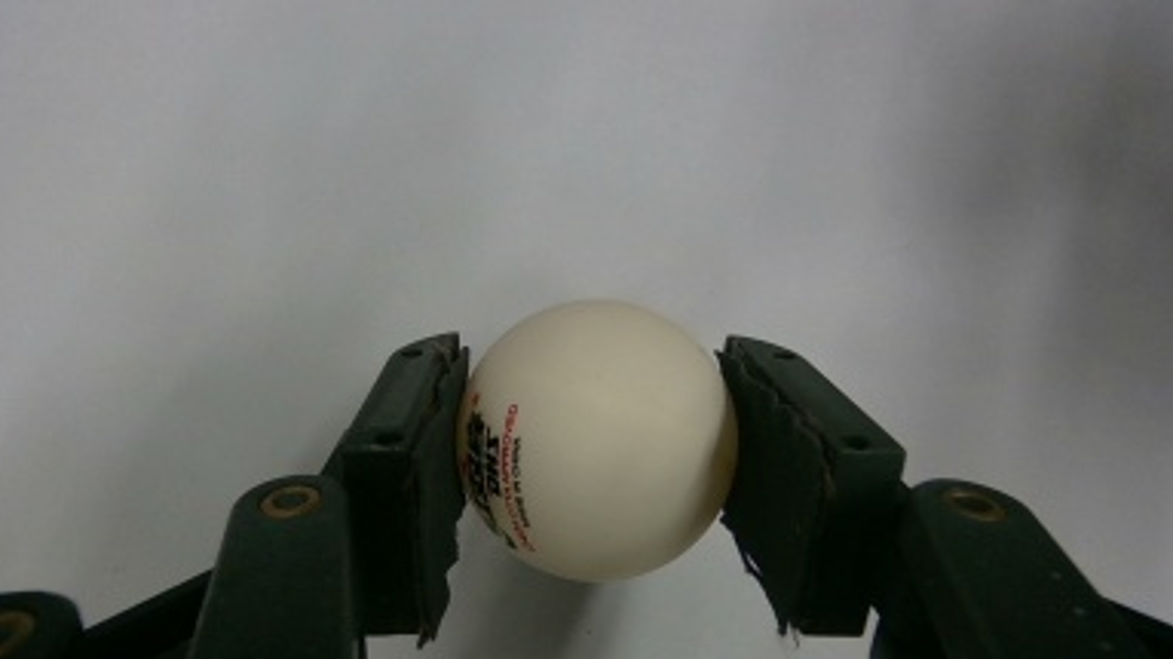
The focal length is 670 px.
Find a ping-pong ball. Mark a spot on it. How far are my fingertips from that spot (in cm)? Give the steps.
Where the fingertips would meet: pixel (586, 412), depth ≈ 11.4 cm
Ping-pong ball: pixel (595, 421), depth ≈ 6.9 cm
Forward = object depth - fingertip depth = 6.9 - 11.4 = -4.5 cm
Right of the fingertips ≈ -0.3 cm
Down from the fingertips ≈ -0.2 cm
Distance = √(forward² + right² + down²) = √((-4.5)² + (-0.3)² + (-0.2)²) = 4.5 cm
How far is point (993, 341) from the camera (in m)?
0.151
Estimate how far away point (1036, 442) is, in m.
0.146
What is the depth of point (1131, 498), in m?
0.145
